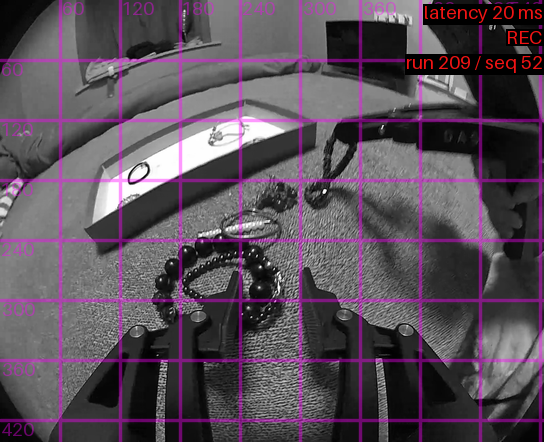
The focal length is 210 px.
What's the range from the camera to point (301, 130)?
0.227 m, roughly.
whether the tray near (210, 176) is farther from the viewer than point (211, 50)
no
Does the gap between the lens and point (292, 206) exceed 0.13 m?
yes
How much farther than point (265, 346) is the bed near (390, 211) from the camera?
That's about 0.067 m.
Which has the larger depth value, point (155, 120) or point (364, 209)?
Point (155, 120), it's more distant.
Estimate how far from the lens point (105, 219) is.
I'd estimate 0.148 m.
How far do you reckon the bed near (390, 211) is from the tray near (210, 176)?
They're about 0.176 m apart.
